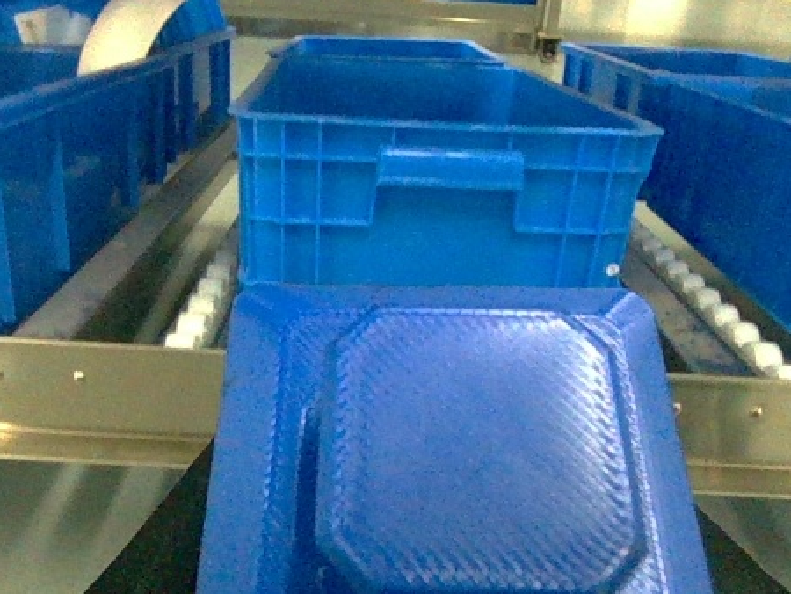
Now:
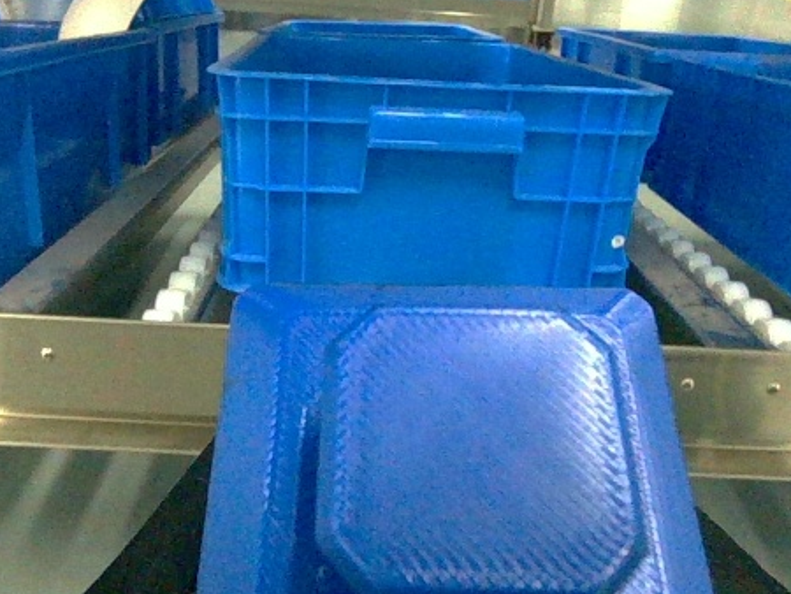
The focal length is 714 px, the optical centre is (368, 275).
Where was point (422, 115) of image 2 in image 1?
[428, 154]
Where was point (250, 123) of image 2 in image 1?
[267, 161]
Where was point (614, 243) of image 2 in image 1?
[609, 271]
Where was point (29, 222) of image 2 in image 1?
[56, 247]
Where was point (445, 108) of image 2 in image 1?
[450, 148]
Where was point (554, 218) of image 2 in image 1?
[552, 249]
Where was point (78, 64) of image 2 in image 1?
[102, 94]
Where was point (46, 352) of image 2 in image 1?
[78, 375]
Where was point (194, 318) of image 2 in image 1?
[212, 342]
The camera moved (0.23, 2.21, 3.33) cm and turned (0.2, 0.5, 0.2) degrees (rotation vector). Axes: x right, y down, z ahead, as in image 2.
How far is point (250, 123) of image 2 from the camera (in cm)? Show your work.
In image 1: (267, 161)
Lens distortion: small
With the camera's turn undone = (267, 161) rotated by (-0.2, -0.5, -0.2) degrees = (260, 164)
Disparity in y = 164 - 123 = 41 px
Pixels from centre = 164 - 275 = -111 px
Depth = (focal length * move down - pixels from centre * move ahead) / disparity = (714 * 2.21 - (-111) * 3.33) / 41 = (1577.94 - (-369.63)) / 41 = 1947.57 / 41 = 47.5 cm
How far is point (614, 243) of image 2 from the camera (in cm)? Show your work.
In image 1: (609, 271)
Lens distortion: small
With the camera's turn undone = (609, 271) rotated by (-0.2, -0.5, -0.2) degrees = (602, 273)
Disparity in y = 273 - 243 = 30 px
Pixels from centre = 273 - 275 = -2 px
Depth = (focal length * move down - pixels from centre * move ahead) / disparity = (714 * 2.21 - (-2) * 3.33) / 30 = (1577.94 - (-6.66)) / 30 = 1584.6 / 30 = 52.8 cm
